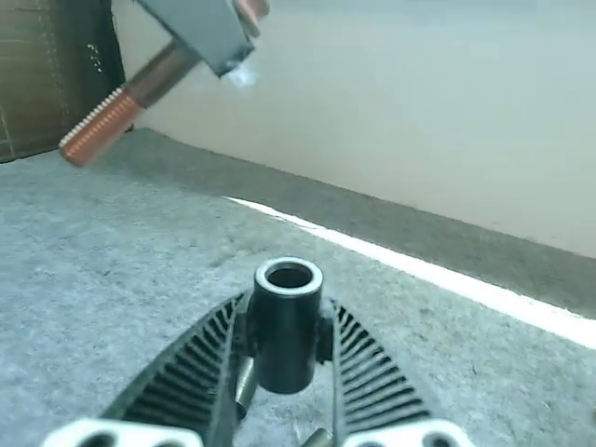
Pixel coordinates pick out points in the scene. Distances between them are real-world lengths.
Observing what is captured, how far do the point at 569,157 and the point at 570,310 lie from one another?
146mm

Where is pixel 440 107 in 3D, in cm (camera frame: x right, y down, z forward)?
(14.0, -12.3, 44.5)

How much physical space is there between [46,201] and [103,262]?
0.172 metres

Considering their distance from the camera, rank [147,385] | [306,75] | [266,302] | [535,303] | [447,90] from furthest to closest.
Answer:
[306,75]
[447,90]
[535,303]
[266,302]
[147,385]

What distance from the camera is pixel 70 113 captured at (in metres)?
0.680

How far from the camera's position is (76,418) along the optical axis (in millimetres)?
245

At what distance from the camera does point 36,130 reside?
65.0cm

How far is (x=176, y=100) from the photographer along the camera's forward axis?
0.670 m

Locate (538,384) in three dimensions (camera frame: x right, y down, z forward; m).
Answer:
(0.152, 0.106, 0.279)

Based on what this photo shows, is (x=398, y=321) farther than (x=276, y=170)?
No

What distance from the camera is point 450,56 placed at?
1.377 feet

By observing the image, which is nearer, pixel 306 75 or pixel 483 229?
pixel 483 229

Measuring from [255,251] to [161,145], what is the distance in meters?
0.355

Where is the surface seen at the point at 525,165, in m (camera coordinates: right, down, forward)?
(0.216, -0.058, 0.421)

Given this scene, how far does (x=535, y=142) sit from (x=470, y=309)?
0.184m

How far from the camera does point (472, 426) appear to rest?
0.250 meters

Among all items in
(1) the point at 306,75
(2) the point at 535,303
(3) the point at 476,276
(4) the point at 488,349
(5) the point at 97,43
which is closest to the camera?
(4) the point at 488,349

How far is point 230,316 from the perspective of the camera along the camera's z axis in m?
0.112

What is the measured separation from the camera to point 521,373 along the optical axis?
0.286m

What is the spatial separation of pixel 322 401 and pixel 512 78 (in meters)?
0.337

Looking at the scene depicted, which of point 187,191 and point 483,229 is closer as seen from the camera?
point 483,229

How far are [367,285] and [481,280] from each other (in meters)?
0.105

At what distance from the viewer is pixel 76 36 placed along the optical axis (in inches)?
25.58
